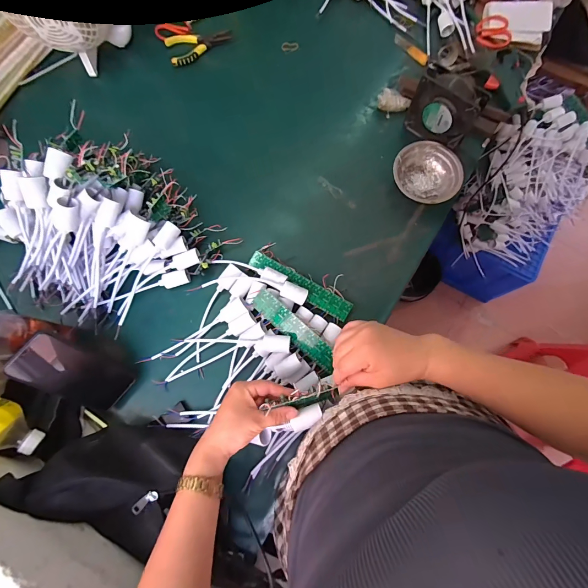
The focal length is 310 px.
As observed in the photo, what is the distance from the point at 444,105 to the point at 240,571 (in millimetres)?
842

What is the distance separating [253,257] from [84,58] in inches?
23.08

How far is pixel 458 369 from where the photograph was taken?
1.166ft

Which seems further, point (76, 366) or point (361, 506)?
point (76, 366)

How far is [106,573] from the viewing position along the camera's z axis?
0.38 m

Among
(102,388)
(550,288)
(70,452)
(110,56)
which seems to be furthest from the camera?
(550,288)

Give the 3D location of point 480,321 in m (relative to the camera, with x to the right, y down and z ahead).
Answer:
(0.781, 0.117, 1.318)

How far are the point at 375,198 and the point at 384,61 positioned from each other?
368mm

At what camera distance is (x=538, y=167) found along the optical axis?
2.963 feet

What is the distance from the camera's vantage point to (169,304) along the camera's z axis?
0.57 meters

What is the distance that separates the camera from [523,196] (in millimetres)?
936

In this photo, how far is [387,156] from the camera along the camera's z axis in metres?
0.64

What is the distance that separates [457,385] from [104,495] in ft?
1.57

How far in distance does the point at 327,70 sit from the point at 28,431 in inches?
35.96

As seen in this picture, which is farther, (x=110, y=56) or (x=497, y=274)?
(x=497, y=274)

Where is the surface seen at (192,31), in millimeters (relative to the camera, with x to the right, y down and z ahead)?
(-234, -605, 725)

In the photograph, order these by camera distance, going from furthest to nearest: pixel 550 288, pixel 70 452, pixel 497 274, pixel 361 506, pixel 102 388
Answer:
1. pixel 550 288
2. pixel 497 274
3. pixel 102 388
4. pixel 70 452
5. pixel 361 506

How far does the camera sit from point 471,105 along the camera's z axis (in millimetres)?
541

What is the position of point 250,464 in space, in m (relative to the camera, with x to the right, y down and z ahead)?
(-0.071, 0.276, 0.507)

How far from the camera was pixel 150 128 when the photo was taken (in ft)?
2.39

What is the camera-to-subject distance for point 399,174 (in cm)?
61.7

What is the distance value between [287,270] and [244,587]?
19.29 inches

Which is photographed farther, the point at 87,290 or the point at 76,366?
the point at 87,290
